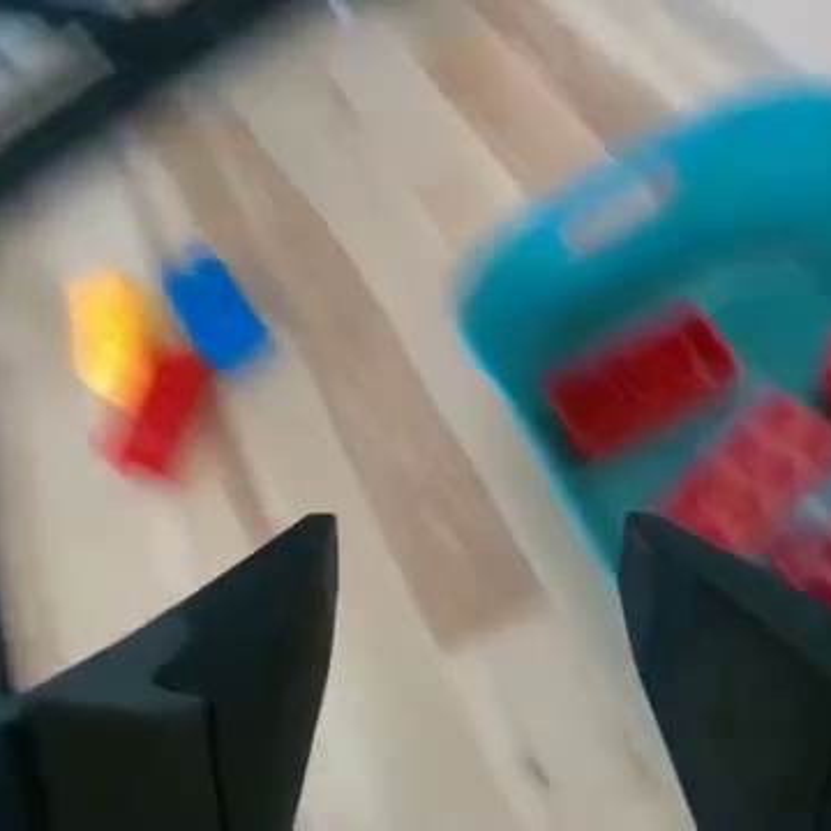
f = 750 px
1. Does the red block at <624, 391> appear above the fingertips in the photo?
Yep.
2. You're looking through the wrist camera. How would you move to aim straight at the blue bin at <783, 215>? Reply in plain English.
Go 12.7 cm to the right and 2.9 cm up.
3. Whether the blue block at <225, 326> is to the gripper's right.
nope
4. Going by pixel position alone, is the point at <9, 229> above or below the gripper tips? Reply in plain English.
The point at <9, 229> appears above the gripper tips in the photo.
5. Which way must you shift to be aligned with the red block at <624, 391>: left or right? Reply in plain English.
The red block at <624, 391>? right.
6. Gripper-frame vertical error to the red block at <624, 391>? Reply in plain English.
The TCP, moving up or down in the gripper's own frame to center on the red block at <624, 391>, needs to go 3.3 cm down.
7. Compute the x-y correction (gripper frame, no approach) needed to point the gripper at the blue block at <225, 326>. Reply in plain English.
In the end effector's frame, pointing the fingers straight at the blue block at <225, 326> calls for a shift of 10.1 cm to the left and 3.0 cm down.
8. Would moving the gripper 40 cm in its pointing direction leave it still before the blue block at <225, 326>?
nope
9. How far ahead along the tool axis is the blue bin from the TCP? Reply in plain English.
The blue bin is 18.8 cm ahead.
